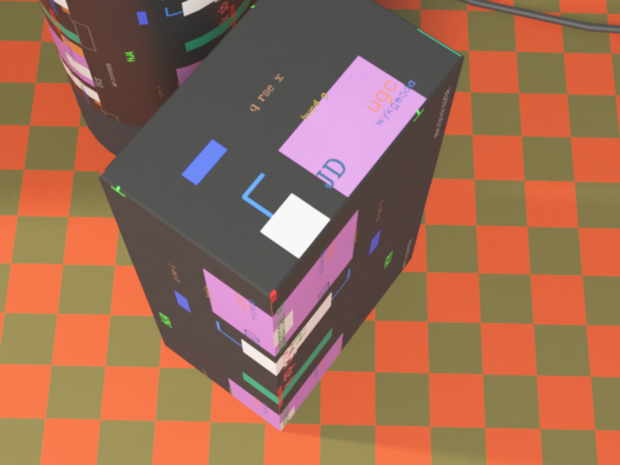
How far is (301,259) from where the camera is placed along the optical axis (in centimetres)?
29.3

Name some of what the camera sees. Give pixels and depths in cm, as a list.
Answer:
- box (284,191): 30.0 cm

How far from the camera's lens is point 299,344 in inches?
14.29

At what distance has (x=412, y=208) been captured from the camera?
1.303 ft

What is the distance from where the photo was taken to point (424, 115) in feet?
1.045

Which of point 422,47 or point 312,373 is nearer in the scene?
point 422,47

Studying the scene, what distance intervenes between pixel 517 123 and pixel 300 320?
200 mm

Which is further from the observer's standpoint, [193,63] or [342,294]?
[193,63]

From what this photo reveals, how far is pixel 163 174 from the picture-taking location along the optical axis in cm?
30.2

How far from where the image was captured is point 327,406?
1.459ft

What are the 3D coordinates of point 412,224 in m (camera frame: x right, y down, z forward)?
(0.040, -0.003, 0.418)

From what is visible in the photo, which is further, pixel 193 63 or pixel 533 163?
pixel 533 163

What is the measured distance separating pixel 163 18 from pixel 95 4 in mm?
24

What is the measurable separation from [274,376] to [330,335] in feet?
0.157

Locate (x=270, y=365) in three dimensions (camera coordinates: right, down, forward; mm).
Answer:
(-13, 43, 354)

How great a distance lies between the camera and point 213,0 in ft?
1.254

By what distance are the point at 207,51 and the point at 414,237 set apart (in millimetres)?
112

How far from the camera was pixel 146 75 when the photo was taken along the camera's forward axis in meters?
0.409
